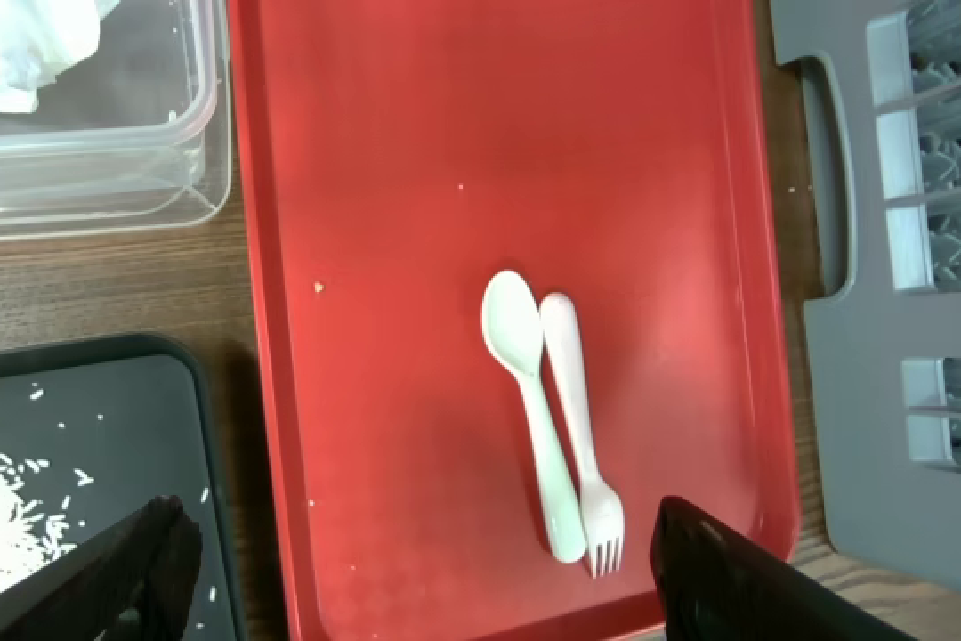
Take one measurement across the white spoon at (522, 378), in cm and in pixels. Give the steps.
Actual size ≈ 15.6 cm
Opposite edges: (500, 273), (561, 561)
Size in pixels = √((561 - 500)² + (561 - 273)²) = 294 px
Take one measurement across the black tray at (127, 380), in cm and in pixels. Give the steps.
Actual size ≈ 8.8 cm
Opposite edges: (46, 510), (170, 341)
Size in pixels = √((170 - 46)² + (510 - 341)²) = 210 px
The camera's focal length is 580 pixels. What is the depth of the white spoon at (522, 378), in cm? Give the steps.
Depth = focal length · actual size / size in pixels = 580 · 15.6 / 294 = 30.8 cm
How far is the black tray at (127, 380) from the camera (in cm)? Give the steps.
Depth = focal length · actual size / size in pixels = 580 · 8.8 / 210 = 24.3 cm
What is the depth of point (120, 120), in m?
0.26
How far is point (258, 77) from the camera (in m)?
0.27
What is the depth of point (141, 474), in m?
0.26
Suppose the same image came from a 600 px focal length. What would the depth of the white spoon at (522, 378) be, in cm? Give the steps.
Depth = focal length · actual size / size in pixels = 600 · 15.6 / 294 = 31.8 cm
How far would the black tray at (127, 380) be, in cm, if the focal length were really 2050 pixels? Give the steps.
Depth = focal length · actual size / size in pixels = 2050 · 8.8 / 210 = 85.9 cm
